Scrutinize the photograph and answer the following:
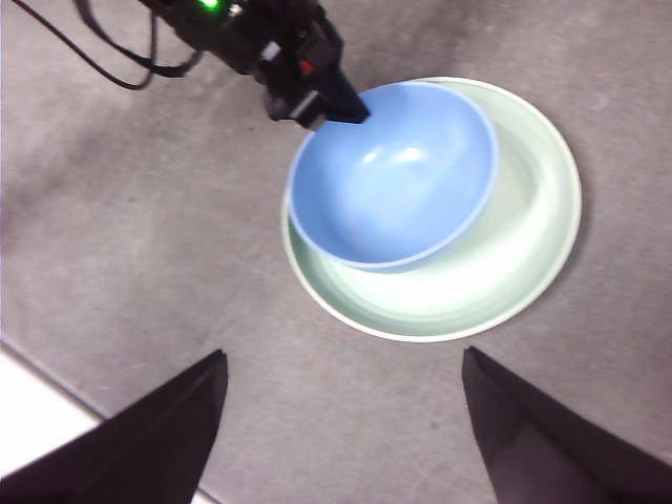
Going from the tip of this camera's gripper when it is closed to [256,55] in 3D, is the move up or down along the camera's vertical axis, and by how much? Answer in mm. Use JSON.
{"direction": "up", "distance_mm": 139}

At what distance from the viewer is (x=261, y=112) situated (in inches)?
16.63

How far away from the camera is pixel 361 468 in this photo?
29.9 centimetres

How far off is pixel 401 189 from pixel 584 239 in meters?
0.13

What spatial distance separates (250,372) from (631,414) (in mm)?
242

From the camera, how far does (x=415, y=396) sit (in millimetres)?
307

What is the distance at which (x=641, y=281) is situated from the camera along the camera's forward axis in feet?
0.99

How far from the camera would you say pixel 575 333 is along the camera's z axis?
0.30 m

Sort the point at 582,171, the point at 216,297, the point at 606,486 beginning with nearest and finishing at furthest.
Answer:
the point at 606,486 < the point at 582,171 < the point at 216,297

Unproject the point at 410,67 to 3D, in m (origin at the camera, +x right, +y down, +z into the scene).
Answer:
(0.056, -0.156, 0.404)

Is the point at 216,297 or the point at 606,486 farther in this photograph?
the point at 216,297

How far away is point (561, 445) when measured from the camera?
0.252 ft

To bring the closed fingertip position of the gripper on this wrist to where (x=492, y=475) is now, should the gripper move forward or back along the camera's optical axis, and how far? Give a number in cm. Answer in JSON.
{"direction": "back", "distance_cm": 1.9}

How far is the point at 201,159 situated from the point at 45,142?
18.4 cm

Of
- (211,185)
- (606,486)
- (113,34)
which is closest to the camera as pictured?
(606,486)

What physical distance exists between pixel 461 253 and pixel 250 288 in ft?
0.52

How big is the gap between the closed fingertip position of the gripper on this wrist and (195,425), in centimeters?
4.0

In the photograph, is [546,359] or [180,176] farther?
[180,176]

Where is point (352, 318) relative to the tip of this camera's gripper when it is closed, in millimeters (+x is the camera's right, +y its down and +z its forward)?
(4, 17, 199)

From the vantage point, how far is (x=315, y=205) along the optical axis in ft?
1.11

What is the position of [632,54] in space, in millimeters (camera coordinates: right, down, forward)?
(218, -149, 360)

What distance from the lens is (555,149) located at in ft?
1.06

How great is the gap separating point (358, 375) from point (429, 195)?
0.449 ft

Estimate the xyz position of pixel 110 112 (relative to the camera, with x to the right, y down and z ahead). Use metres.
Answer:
(-0.230, -0.136, 0.468)

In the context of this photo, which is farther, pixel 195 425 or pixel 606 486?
pixel 195 425

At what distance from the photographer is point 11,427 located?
36.6cm

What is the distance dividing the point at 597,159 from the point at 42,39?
0.59 meters
